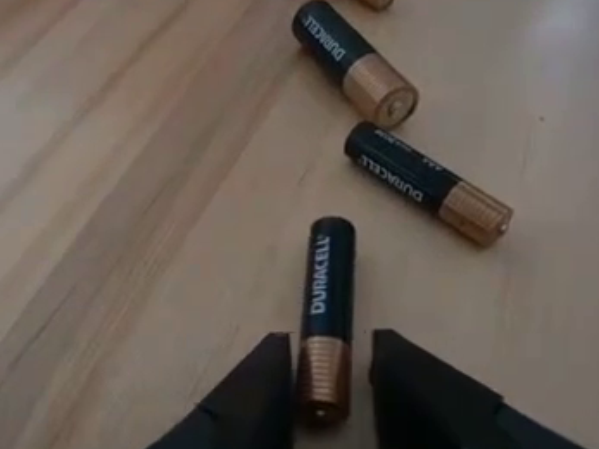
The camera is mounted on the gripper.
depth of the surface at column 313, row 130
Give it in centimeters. Roughly 15.5 centimeters.
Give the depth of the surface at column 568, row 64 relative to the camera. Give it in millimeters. The camera is 174 millimeters from the surface at column 568, row 64.
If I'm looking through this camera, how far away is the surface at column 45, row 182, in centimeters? Close to 14.3 centimeters.
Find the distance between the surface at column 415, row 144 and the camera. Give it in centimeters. Depth: 15.2 centimeters.
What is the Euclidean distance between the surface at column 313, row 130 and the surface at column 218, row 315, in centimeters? It's about 6.2 centimeters.
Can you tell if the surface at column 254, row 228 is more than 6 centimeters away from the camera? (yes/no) Yes
